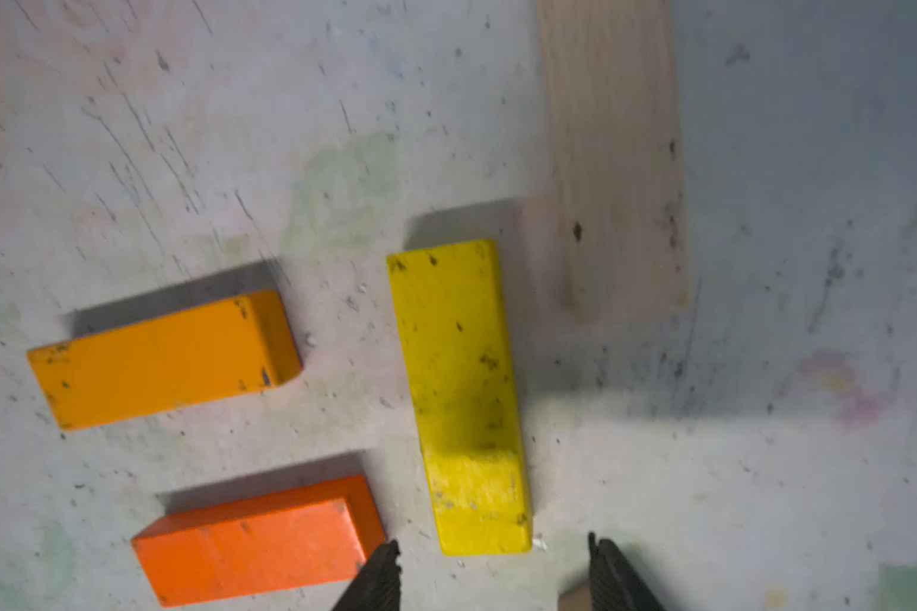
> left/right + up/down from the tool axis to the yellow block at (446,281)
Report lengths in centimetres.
1.2 cm left, then 5.0 cm up
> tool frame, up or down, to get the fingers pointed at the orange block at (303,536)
down
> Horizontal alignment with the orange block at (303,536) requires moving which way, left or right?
left
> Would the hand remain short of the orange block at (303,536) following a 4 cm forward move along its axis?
no
